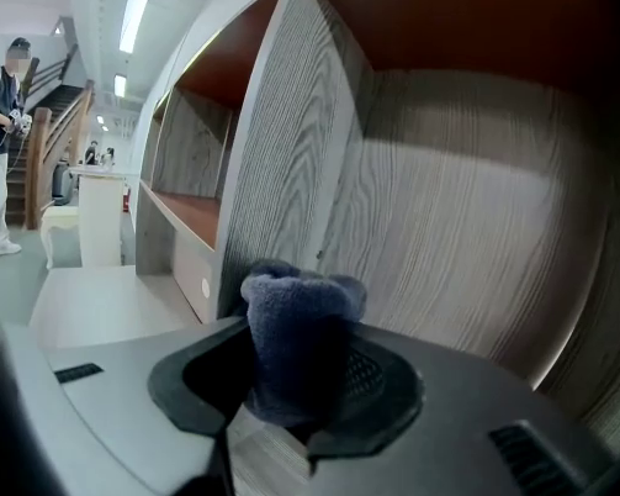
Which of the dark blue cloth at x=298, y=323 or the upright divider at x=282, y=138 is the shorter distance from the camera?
the dark blue cloth
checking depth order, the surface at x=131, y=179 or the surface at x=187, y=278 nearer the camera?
the surface at x=187, y=278
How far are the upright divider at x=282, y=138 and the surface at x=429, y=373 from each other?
roughly 0.124 m
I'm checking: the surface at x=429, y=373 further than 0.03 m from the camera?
yep
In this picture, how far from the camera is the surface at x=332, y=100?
roughly 0.118 m
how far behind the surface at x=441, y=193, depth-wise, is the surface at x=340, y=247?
roughly 0.060 m
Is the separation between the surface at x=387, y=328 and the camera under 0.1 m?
nope
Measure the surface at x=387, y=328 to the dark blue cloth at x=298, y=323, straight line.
roughly 0.142 m
